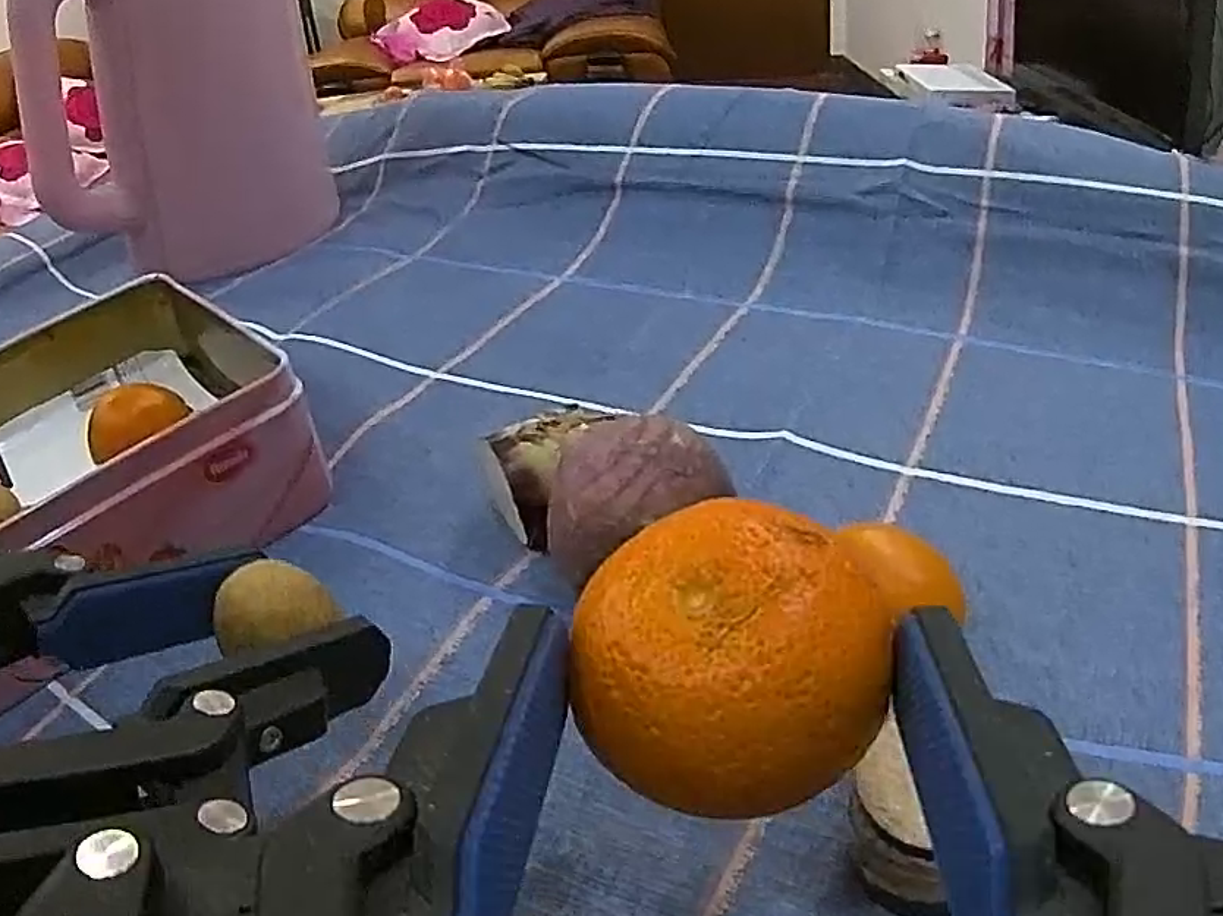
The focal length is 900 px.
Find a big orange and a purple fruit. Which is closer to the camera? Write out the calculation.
Big orange: pixel (733, 645), depth ≈ 10.8 cm
Purple fruit: pixel (628, 474), depth ≈ 20.4 cm
Compare the depths: 10.8 < 20.4
Closer to the camera: big orange
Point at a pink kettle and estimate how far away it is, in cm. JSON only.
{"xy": [213, 137], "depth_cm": 41.6}
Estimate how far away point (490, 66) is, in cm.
293.7
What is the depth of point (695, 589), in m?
0.114
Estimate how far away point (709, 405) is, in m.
0.309
